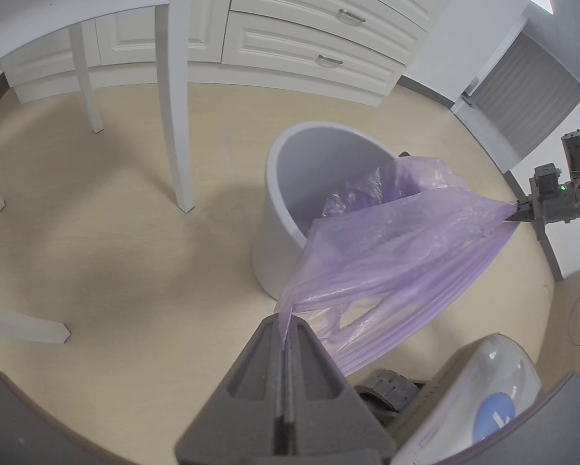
Prompt: the depth at pixel (92, 280)?
[1] 19.3 cm
[2] 27.3 cm
[3] 13.6 cm
[4] 38.6 cm
Response: 2

Prompt: Is the camera more than 200 cm away from pixel (345, 113)?
[1] No
[2] Yes
Response: 1

Prompt: Of pixel (207, 164) and pixel (443, 75), which is a longer way from the camera?
[1] pixel (207, 164)
[2] pixel (443, 75)
Response: 2

Prompt: Please compute the straight-line distance between pixel (132, 272) and pixel (241, 252).
[1] 44.5 cm
[2] 29.9 cm
[3] 20.0 cm
[4] 66.4 cm
Response: 3

Prompt: In this image, which is closer: pixel (132, 272) or pixel (180, 70)?
[1] pixel (180, 70)
[2] pixel (132, 272)
Response: 1

Prompt: Tell me how far into the scene pixel (241, 252) sits, measured from the camera.
[1] 58.8 cm
[2] 39.1 cm
[3] 26.0 cm
Response: 2

Prompt: Length of the straight line joining pixel (345, 113) and pixel (180, 70)?
[1] 78.7 cm
[2] 50.9 cm
Response: 1

